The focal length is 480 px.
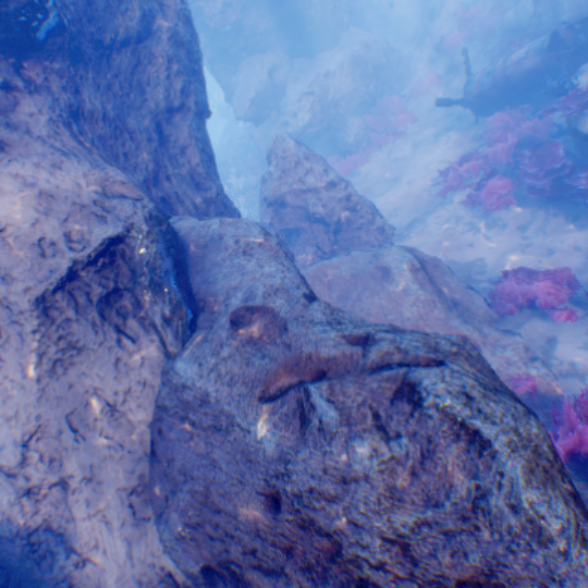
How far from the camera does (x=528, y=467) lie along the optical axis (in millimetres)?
3340

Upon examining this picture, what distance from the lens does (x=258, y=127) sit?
20885 millimetres

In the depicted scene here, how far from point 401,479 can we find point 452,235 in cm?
942

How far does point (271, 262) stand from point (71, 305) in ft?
8.75

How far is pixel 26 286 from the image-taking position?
5208mm

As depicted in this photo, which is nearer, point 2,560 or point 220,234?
point 2,560

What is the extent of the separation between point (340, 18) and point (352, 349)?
21.8 meters

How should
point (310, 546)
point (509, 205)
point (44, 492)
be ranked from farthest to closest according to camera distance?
point (509, 205) > point (44, 492) > point (310, 546)

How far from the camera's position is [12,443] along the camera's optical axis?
210 inches

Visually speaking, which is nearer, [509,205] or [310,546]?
[310,546]

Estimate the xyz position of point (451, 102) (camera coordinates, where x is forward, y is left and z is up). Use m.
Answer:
(15.19, -5.13, 6.32)

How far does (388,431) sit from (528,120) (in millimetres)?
13221

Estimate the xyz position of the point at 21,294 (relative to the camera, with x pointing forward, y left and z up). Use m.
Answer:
(5.20, 3.00, 0.02)

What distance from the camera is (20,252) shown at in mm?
5306

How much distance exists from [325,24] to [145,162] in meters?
16.8

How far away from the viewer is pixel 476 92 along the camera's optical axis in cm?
1442

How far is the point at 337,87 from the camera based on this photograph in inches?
770

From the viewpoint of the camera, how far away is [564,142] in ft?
39.9

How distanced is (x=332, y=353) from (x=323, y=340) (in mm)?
249

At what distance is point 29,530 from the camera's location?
5.54m

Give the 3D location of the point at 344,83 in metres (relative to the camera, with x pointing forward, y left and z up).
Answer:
(19.58, -2.17, 9.08)

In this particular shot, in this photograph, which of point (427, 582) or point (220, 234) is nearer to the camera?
point (427, 582)

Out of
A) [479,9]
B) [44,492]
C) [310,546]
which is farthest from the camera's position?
[479,9]
